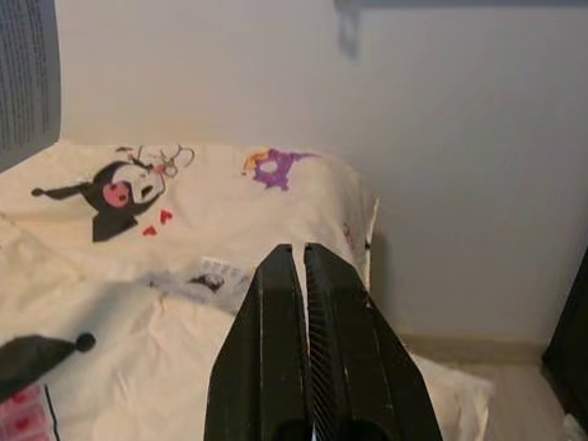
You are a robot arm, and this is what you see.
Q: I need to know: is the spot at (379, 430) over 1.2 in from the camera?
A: yep
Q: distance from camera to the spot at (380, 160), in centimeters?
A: about 92.3 cm
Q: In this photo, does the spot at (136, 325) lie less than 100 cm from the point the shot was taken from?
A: yep
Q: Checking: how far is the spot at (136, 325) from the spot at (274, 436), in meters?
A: about 0.426 m
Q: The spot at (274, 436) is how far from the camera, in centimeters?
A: about 6.7 cm
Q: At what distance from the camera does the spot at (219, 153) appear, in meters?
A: about 0.837 m
